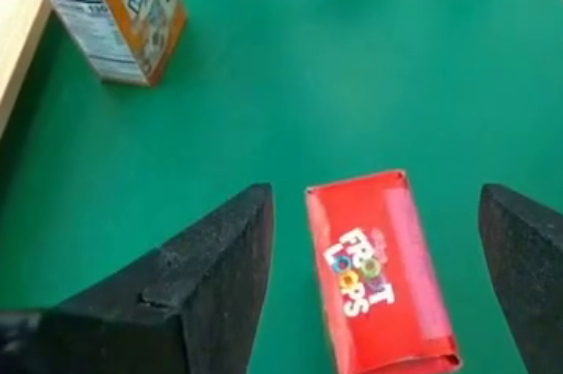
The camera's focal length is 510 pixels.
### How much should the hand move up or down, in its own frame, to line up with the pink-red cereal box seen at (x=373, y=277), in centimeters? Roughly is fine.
Down 6 centimeters.

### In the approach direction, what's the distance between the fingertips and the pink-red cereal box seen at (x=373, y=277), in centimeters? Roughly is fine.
5 centimeters.

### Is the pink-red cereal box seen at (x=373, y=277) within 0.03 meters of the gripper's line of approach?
No.

